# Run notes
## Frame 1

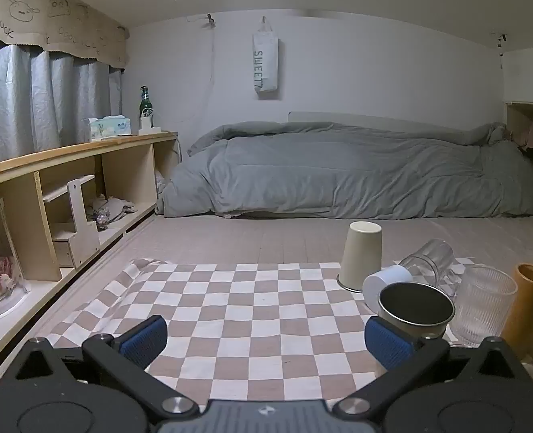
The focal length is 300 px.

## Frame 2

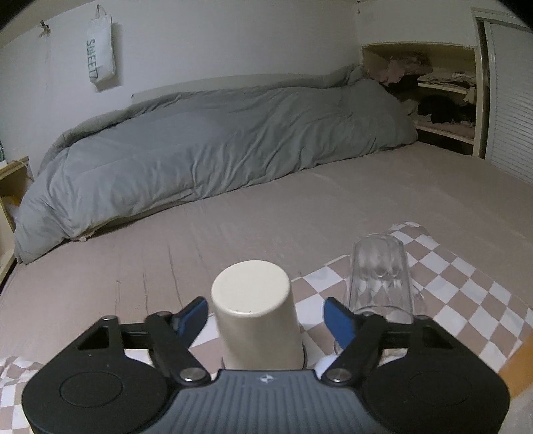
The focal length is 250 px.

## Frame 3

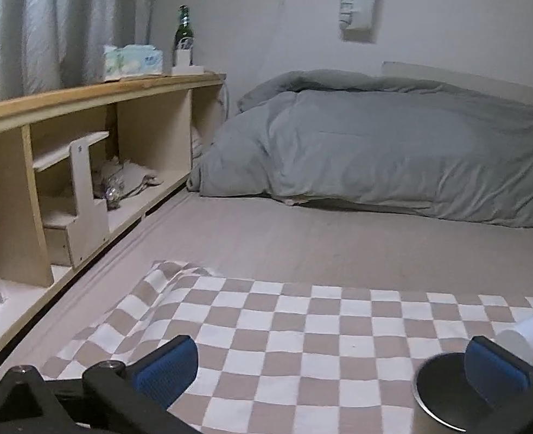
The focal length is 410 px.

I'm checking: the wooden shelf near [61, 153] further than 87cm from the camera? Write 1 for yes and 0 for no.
0
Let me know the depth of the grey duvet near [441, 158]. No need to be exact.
104cm
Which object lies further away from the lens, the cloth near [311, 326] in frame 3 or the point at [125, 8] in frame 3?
the point at [125, 8] in frame 3
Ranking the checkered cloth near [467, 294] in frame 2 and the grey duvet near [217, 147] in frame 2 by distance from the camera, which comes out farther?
the grey duvet
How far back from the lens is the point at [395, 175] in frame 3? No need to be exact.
104cm
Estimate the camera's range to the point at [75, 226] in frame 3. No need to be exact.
63cm
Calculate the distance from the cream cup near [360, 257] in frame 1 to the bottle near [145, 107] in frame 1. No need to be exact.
130cm
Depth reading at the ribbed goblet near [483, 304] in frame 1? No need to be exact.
25cm
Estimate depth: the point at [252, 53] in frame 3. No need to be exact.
138cm
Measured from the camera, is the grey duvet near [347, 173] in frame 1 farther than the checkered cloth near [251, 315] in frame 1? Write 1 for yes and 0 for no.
1
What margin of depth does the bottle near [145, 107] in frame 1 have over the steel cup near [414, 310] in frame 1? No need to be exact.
104cm
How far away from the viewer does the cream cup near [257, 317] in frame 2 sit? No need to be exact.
14cm
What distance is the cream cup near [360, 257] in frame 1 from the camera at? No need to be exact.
47cm
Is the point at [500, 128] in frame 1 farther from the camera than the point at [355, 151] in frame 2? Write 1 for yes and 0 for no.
1
